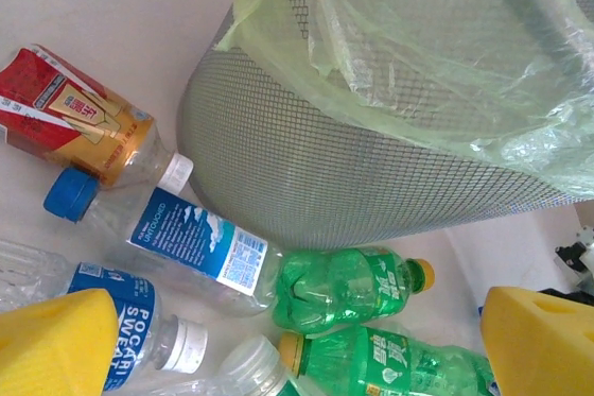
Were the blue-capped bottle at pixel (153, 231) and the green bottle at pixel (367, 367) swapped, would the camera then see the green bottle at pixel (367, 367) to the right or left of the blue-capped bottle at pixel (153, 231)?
left

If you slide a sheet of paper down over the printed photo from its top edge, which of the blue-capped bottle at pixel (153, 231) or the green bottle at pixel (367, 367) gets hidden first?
the blue-capped bottle

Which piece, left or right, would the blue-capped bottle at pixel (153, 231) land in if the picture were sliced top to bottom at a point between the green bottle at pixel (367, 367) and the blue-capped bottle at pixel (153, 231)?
left

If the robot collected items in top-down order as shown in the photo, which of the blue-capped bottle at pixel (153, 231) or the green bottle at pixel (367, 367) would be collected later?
the green bottle

